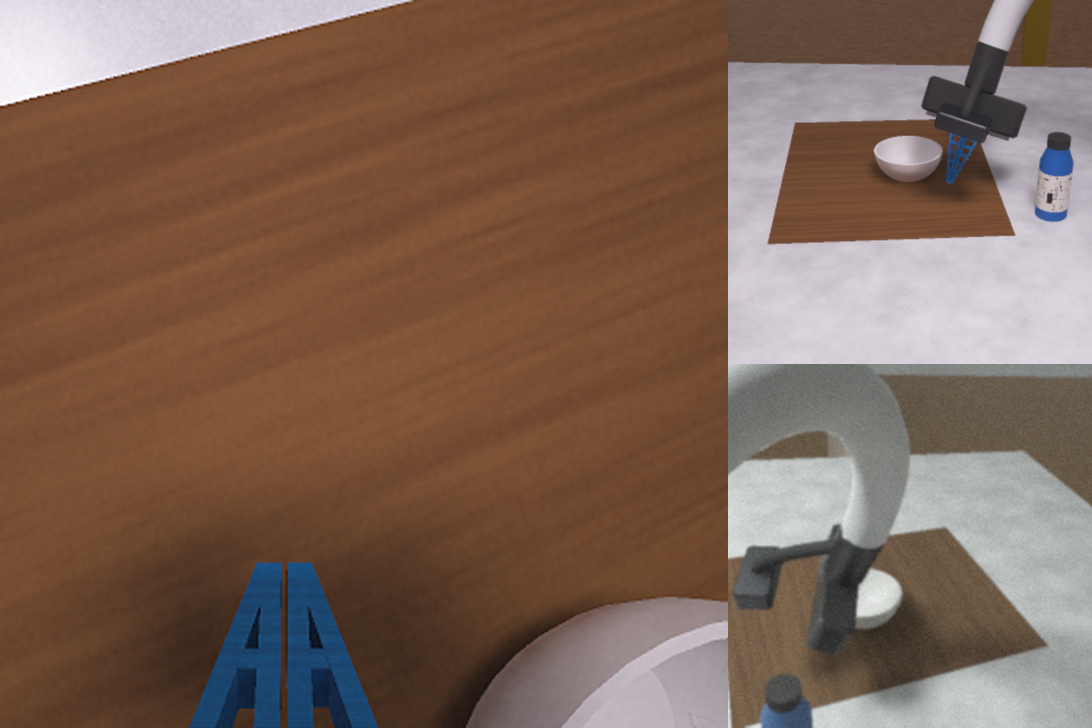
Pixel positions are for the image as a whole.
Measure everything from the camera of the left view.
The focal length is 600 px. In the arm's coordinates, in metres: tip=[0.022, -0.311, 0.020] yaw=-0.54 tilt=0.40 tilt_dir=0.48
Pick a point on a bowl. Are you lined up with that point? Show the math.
Bowl: at (687, 720)
Where the gripper would land: (254, 523)
Gap right in the picture ≈ 0.107 m
Gap up in the picture ≈ -0.054 m
Picture right, in the arm's axes = (cos(yaw), sin(yaw)) = (cos(-0.54), sin(-0.54)) = (0.858, -0.514)
Picture up, in the arm's axes = (-sin(yaw), cos(yaw)) = (0.514, 0.858)
Move = gap right × picture right + gap up × picture up = 0.107 × (0.858, -0.514) + (-0.054) × (0.514, 0.858) = (0.064, -0.101) m
Target = tip + move = (0.022, -0.311) + (0.064, -0.101) = (0.086, -0.412) m
Distance to move = √(0.064² + (-0.101)²) = 0.120 m
Lined up (within 0.02 m)? 0.120 ≥ 0.02, so no
